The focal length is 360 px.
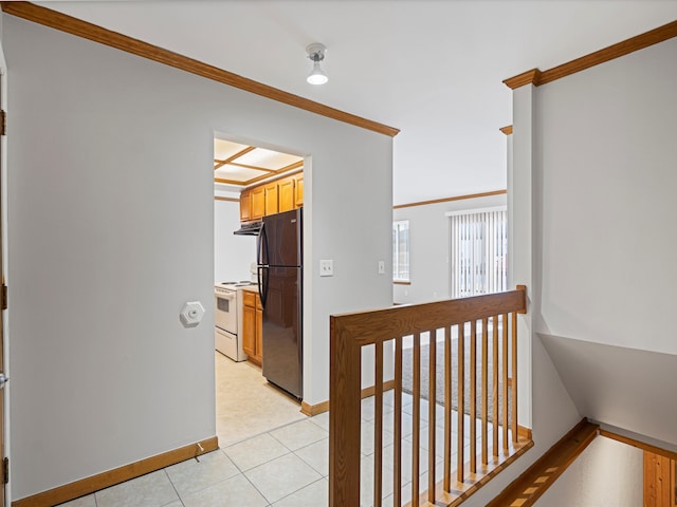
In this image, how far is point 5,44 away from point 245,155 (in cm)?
195

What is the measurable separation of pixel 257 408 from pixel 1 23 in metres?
2.76

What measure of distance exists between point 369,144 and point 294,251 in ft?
3.80

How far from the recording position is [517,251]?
2.49 metres

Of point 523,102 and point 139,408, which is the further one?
point 523,102

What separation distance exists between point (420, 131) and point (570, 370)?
2.31 m

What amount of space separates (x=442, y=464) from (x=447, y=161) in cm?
342

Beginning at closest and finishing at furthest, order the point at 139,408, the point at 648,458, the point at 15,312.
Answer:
the point at 15,312
the point at 139,408
the point at 648,458

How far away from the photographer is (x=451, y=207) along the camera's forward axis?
7.40 meters

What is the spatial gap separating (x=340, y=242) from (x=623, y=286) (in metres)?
1.88

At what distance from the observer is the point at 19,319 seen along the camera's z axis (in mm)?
1680

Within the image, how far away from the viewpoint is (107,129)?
192cm

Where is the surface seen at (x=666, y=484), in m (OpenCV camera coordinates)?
(3.12, 2.20, 3.46)

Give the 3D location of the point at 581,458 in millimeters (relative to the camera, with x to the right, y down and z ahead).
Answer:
(1761, 1492, 2639)

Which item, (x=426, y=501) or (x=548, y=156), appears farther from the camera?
(x=548, y=156)

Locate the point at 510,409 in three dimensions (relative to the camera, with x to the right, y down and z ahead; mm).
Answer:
(1242, 1127, 2629)

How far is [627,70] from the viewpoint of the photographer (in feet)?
6.73

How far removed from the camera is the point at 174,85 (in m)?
2.14

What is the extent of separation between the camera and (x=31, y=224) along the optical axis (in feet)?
5.63

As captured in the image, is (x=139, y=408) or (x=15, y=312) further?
(x=139, y=408)

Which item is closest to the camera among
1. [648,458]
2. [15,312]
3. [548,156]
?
[15,312]

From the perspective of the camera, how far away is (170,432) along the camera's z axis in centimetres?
211

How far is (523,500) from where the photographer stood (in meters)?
2.08
